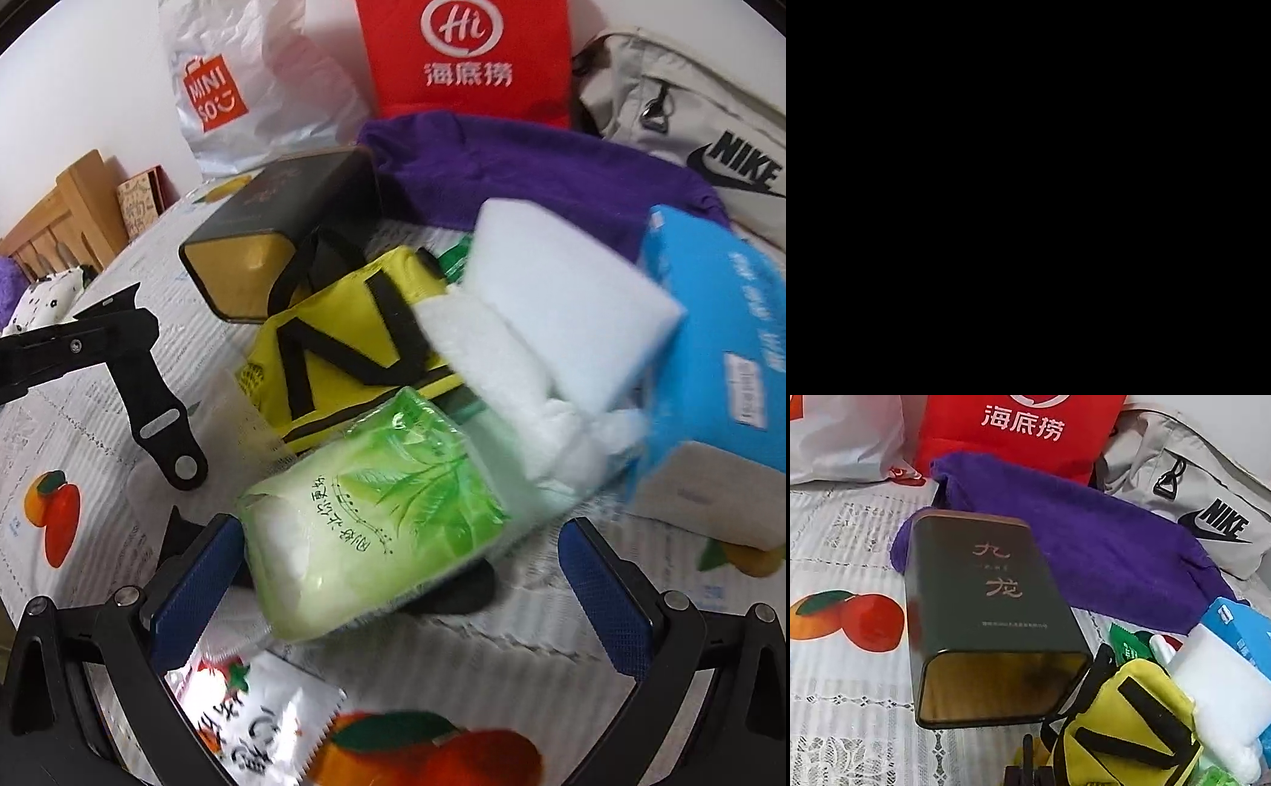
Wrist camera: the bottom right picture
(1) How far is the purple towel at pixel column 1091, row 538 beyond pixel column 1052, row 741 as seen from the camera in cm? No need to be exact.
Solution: 24 cm
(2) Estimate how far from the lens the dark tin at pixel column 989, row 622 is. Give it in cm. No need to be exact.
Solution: 16 cm
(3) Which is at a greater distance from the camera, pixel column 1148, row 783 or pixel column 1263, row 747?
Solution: Pixel column 1263, row 747
